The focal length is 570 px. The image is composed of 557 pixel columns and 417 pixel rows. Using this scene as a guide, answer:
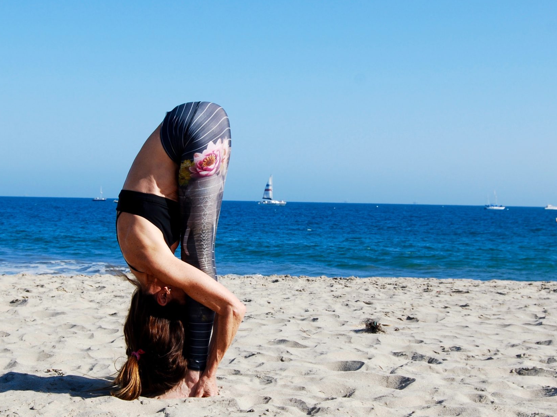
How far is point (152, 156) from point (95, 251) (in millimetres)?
16180

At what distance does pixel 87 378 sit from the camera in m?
3.61

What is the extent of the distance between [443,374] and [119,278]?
7197 mm

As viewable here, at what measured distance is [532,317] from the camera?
20.6ft

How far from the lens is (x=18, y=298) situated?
21.5 ft

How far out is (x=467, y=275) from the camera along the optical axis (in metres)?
14.3

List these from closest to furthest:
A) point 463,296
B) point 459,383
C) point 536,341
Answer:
point 459,383 → point 536,341 → point 463,296

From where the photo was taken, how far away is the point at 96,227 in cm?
3369

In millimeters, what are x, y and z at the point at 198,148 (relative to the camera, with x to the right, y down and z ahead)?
(-428, -321, 2980)

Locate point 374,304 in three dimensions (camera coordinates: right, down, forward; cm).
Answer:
(119, 119, 713)

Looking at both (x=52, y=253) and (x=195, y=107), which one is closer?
(x=195, y=107)

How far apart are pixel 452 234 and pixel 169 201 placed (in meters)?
31.4

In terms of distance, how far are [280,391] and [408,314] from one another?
3301 mm

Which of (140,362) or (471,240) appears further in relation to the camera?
(471,240)

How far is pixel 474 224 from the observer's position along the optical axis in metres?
49.2

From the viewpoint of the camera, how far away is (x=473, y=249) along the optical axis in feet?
72.8

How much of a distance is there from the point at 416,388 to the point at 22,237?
22630 millimetres

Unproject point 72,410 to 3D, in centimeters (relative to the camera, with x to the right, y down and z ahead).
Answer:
(-106, 103, 289)

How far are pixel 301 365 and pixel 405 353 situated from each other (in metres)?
0.87

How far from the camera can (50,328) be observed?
5.10 m

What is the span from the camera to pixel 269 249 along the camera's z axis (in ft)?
66.6

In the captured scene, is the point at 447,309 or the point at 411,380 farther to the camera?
the point at 447,309

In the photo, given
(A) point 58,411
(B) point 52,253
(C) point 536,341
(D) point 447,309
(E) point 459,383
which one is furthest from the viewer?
(B) point 52,253
